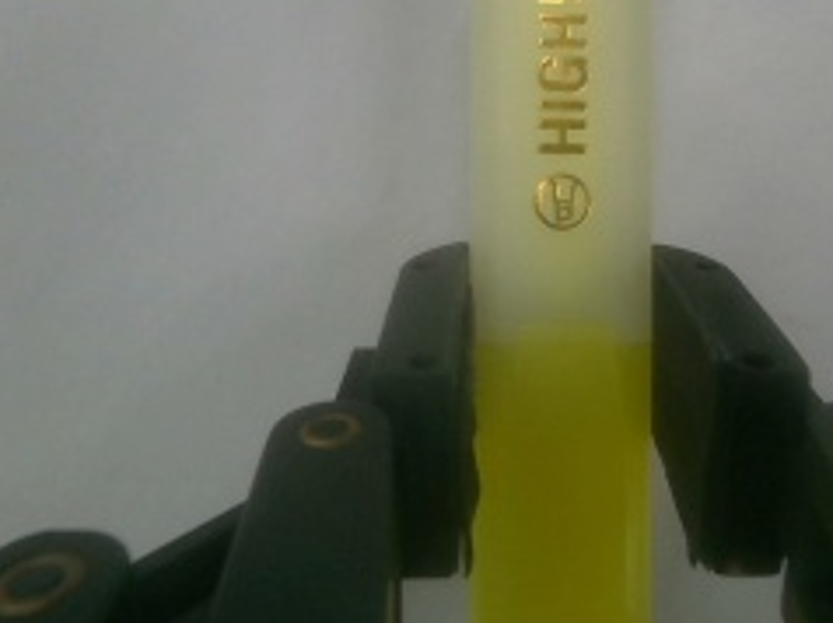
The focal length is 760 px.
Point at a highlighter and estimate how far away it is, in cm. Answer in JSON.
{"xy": [561, 22], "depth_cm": 8.3}
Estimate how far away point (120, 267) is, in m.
0.126
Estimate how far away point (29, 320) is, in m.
0.123
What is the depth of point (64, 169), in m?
0.128
